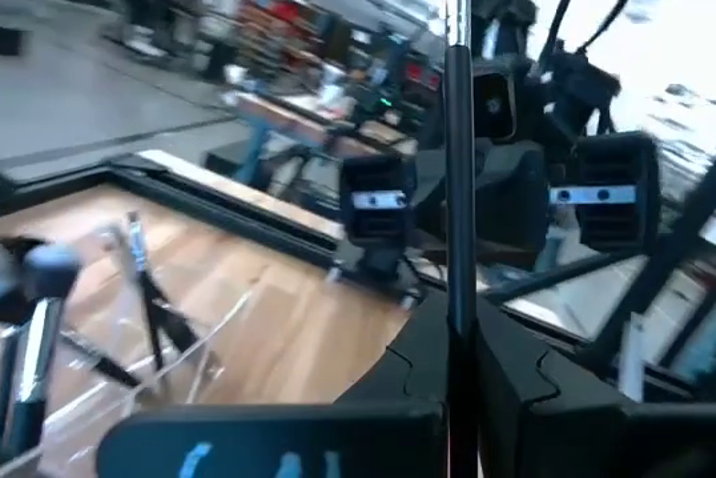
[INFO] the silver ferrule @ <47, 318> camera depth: 20.0 cm.
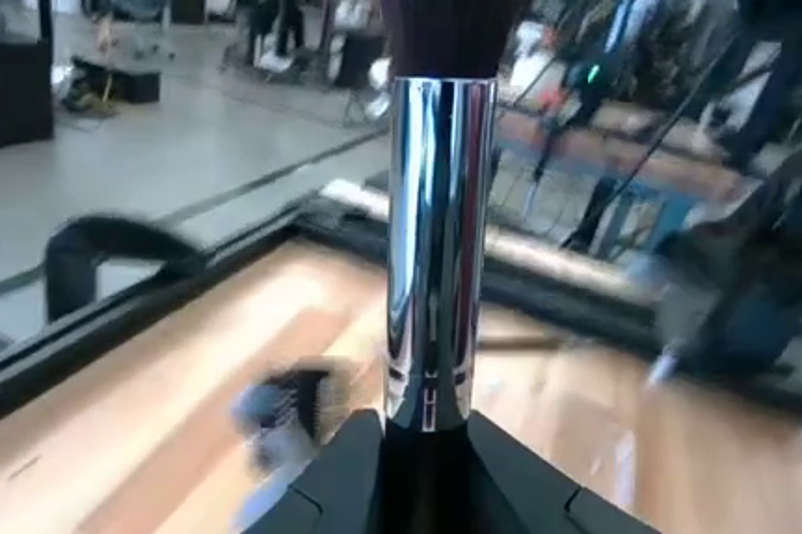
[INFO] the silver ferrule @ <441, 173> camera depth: 7.1 cm.
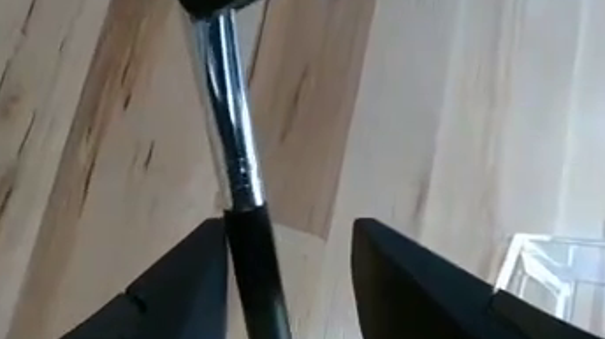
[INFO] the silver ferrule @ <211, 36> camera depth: 9.0 cm.
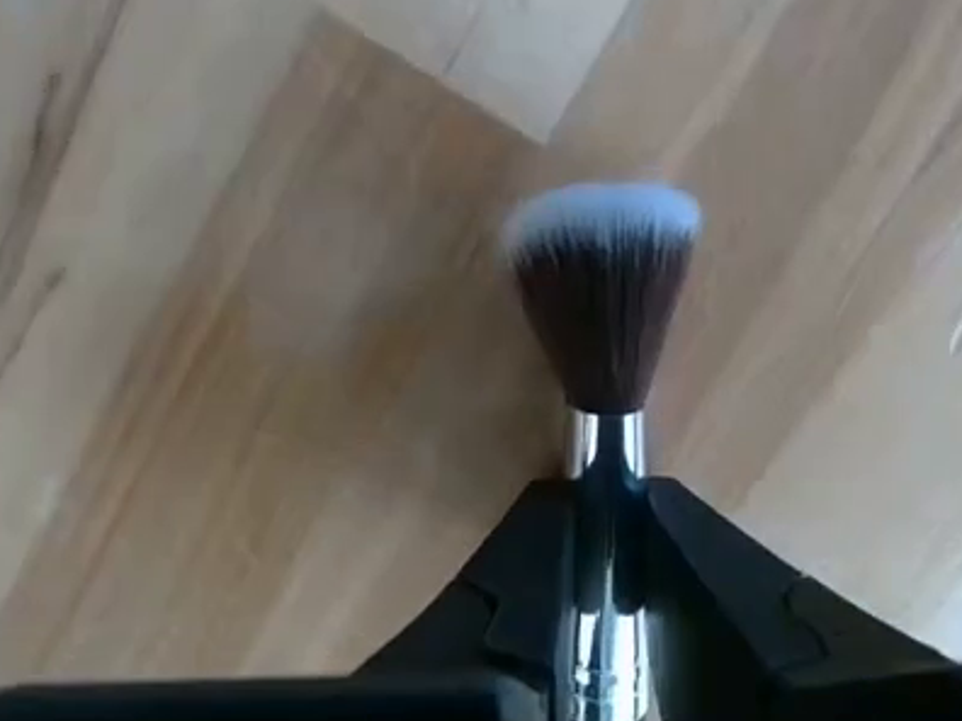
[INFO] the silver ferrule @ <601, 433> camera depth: 9.7 cm.
